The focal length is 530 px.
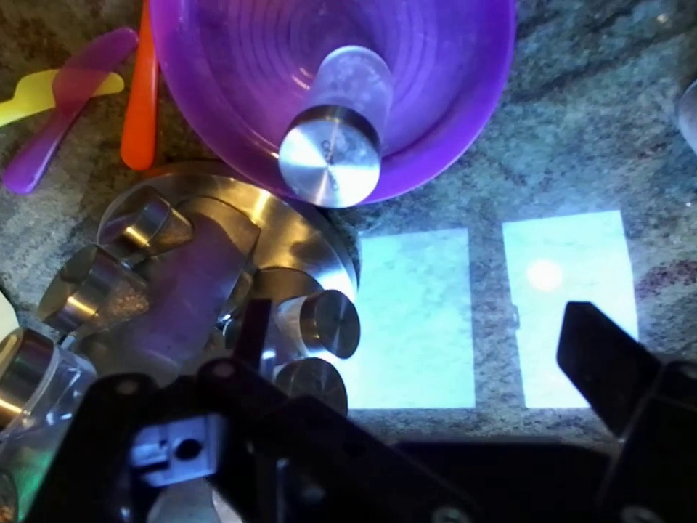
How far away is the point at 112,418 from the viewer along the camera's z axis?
0.313ft

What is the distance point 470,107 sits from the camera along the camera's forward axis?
0.932 ft

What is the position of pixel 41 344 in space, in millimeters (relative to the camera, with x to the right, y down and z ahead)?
(-131, 36, 220)

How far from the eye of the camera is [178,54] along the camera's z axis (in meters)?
0.30

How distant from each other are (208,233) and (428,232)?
14.3 centimetres

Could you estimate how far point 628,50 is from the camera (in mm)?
270

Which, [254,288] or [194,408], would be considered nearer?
[194,408]

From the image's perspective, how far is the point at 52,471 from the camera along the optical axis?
0.08 m

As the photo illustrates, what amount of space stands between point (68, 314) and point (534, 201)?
0.874ft

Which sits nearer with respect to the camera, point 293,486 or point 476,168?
point 293,486

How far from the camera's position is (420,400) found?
18.65 inches

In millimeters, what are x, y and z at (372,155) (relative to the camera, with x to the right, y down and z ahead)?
(10, -45, 225)

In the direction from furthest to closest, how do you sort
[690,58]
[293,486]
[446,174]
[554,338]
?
[554,338] > [446,174] > [690,58] > [293,486]

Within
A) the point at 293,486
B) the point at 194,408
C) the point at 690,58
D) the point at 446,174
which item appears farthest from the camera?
the point at 446,174

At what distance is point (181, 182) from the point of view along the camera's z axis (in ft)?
1.12

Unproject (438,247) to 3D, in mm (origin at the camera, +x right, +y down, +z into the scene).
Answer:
(60, -10, 364)

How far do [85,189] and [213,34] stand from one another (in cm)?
17.2

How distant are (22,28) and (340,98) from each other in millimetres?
225

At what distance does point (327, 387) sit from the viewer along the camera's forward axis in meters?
0.28

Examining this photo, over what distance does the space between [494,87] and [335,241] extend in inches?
5.46

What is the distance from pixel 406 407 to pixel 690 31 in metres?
0.34

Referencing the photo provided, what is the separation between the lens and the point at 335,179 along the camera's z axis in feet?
0.76

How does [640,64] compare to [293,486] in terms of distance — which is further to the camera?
[640,64]
